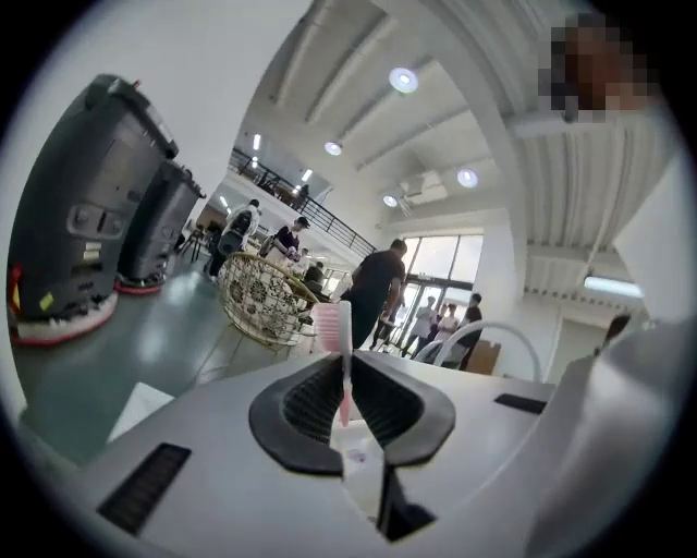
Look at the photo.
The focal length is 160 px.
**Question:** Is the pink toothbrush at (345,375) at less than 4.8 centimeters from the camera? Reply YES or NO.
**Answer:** NO

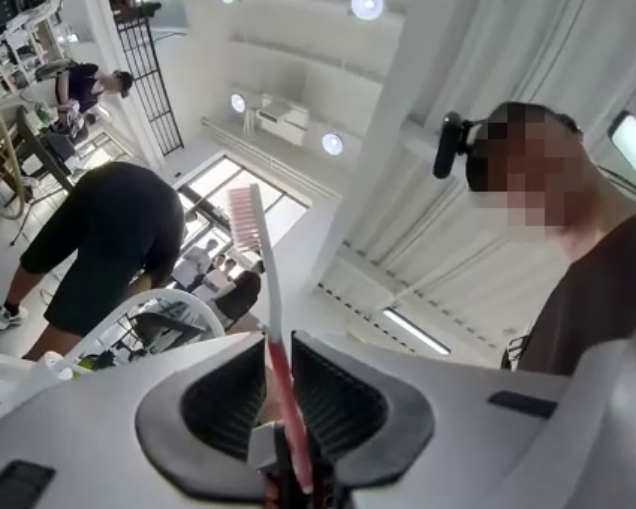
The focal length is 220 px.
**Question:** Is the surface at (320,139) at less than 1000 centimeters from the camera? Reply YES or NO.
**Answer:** YES

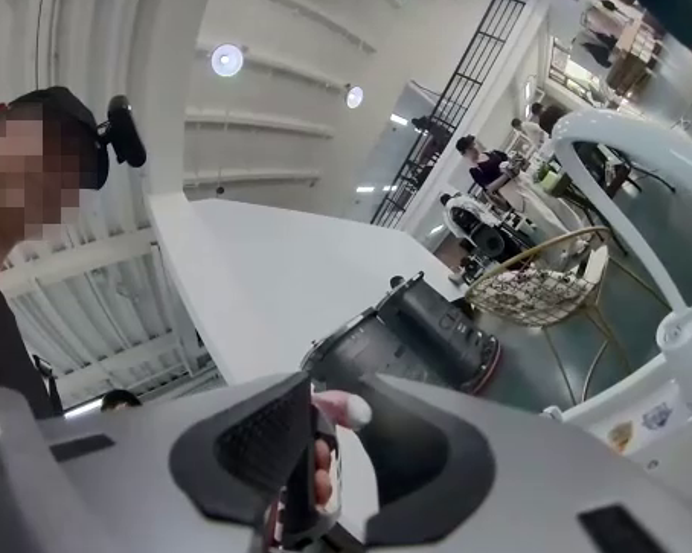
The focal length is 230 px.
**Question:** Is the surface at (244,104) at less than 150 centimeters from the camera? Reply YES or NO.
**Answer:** NO

